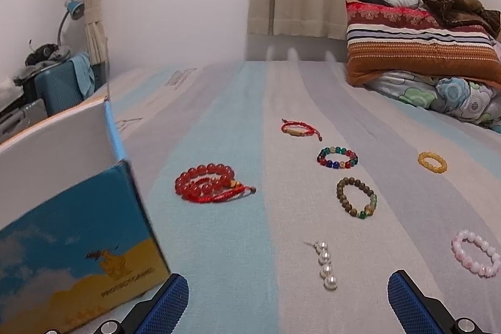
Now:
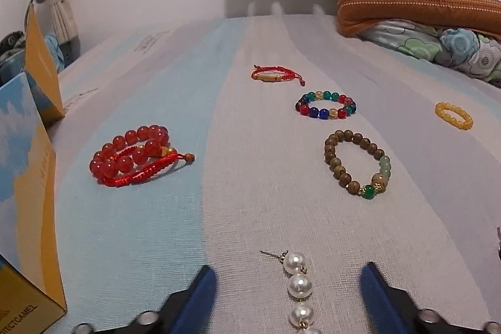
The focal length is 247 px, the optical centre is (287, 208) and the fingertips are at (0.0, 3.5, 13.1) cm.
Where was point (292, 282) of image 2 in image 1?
[321, 255]
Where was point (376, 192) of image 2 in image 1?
[367, 215]
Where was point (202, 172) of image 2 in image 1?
[262, 198]
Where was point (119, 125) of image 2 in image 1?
[191, 155]
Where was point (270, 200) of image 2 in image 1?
[306, 216]
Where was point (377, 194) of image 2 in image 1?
[367, 216]
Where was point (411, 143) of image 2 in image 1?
[394, 185]
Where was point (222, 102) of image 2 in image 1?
[265, 150]
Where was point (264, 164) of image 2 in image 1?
[300, 196]
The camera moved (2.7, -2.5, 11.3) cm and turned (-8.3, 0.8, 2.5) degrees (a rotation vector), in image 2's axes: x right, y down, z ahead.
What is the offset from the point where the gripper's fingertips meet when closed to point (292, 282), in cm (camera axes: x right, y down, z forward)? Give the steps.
Match in image 1: (321, 255)
Lens distortion: small
With the camera's turn undone = (321, 255) rotated by (8.3, -0.8, -2.5) degrees = (318, 217)
Shift in y = 217 - 282 = -65 px
Pixels from centre = 217 - 208 = 9 px
Depth = (focal length * move down - pixels from centre * move ahead) / shift = (247 * (-2.5) - 9 * 11.3) / (-65) = (-617.5 - 101.7) / (-65) = -719.2 / (-65) = 11.1 cm
Right of the camera = (x - centre x) * depth / focal length = (292 - 287) * 11.1 / 247 = 0.2 cm
Down from the camera = (y - centre y) * depth / focal length = (282 - 208) * 11.1 / 247 = 3.3 cm
From the fingertips = (right, down, depth) - fingertips = (0.2, 3.3, 11.1) - (0.0, 3.5, 13.1) = (0.2, -0.2, -2.0) cm
If I closed now, would that point be between the fingertips? yes
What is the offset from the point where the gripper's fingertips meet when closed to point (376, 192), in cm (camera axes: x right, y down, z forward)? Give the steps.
Match in image 1: (367, 215)
Lens distortion: small
With the camera's turn undone = (367, 215) rotated by (8.3, -0.8, -2.5) degrees = (363, 176)
Shift in y = 176 - 192 = -16 px
Pixels from centre = 176 - 208 = -32 px
Depth = (focal length * move down - pixels from centre * move ahead) / shift = (247 * (-2.5) - (-32) * 11.3) / (-16) = (-617.5 - (-361.6)) / (-16) = -255.9 / (-16) = 16.0 cm
Right of the camera ≈ 6.1 cm
Down from the camera ≈ -1.1 cm
From the fingertips = (right, down, depth) - fingertips = (6.1, -1.1, 16.0) - (0.0, 3.5, 13.1) = (6.1, -4.6, 2.9) cm
If I closed now, would that point be between the fingertips? no
